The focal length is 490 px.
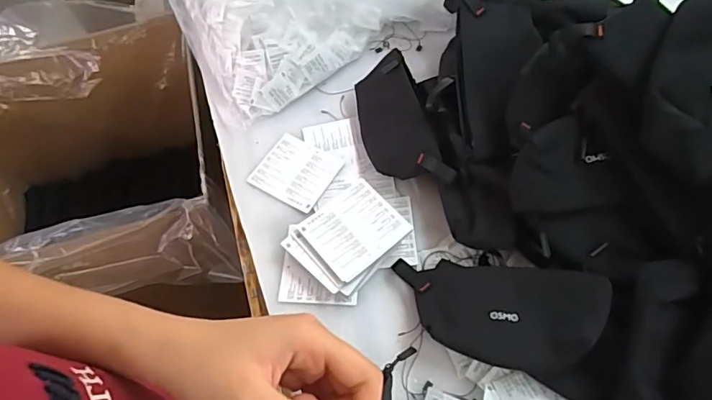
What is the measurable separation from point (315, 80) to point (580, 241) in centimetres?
40.7

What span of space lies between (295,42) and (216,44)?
12.4cm

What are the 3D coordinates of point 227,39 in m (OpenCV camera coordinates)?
(-0.183, -0.228, 0.703)

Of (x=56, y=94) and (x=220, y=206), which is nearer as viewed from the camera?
(x=220, y=206)

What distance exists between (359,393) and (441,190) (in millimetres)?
368

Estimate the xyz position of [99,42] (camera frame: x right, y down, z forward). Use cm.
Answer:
(-52.8, -32.5, 101.6)

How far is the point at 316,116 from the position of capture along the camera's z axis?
694 millimetres

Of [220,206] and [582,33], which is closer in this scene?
[582,33]

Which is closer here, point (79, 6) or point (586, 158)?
point (586, 158)

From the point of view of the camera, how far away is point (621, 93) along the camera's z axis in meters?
0.493

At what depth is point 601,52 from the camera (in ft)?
1.581

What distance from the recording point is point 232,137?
2.243 ft

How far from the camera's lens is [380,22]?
2.446 feet

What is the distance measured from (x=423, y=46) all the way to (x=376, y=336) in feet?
1.489

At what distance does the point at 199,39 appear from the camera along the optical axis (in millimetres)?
746

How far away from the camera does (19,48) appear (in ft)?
3.286

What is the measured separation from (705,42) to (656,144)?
101 mm

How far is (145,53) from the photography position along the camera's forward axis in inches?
42.43

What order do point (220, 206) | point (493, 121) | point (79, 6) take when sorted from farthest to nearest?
point (79, 6) → point (220, 206) → point (493, 121)

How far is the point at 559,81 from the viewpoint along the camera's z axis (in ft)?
1.729

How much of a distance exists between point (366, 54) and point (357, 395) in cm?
58.7

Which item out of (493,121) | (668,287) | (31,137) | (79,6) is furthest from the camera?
(31,137)

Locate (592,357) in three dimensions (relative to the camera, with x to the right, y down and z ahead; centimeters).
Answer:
(22.8, 15.2, 47.5)
